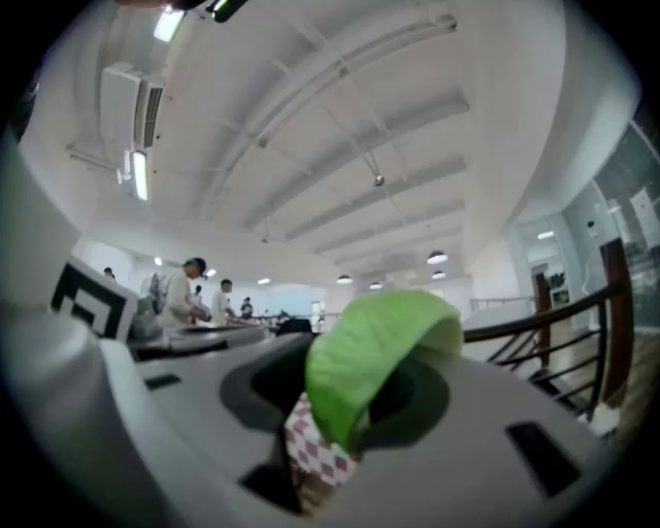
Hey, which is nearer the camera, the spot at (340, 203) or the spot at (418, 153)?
The spot at (418, 153).
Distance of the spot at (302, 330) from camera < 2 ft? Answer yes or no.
No.
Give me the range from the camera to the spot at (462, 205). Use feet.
Around 11.2 ft.
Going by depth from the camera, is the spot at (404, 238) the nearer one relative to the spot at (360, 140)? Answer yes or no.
No.
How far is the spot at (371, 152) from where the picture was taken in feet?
Around 7.1 ft.
